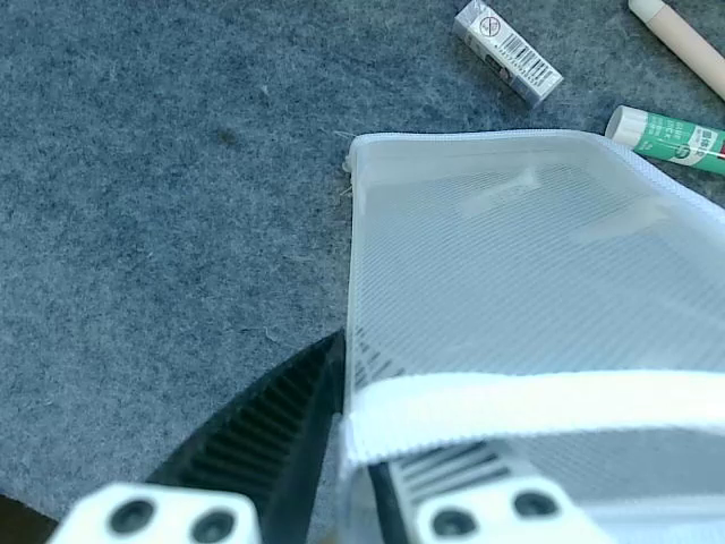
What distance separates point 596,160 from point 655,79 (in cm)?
5.0

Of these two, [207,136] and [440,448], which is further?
[207,136]

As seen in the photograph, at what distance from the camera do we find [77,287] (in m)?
0.28

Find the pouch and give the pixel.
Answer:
(510, 261)

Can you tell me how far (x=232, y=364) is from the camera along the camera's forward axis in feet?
0.89

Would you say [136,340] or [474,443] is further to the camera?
[136,340]

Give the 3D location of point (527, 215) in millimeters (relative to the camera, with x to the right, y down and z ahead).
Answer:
(72, -25, 223)

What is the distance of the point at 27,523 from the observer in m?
0.28

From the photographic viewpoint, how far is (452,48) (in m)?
0.26

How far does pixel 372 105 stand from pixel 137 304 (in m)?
0.16

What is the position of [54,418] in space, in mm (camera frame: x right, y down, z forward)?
(-168, 80, 281)

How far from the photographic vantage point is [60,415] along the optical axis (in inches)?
11.05

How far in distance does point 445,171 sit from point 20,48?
240 millimetres

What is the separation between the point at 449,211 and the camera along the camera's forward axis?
229mm

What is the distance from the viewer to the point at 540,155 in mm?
247

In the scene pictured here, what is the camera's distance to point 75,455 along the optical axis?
28.0 centimetres

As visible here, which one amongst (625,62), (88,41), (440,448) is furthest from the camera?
(88,41)

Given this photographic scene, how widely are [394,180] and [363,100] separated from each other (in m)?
0.05
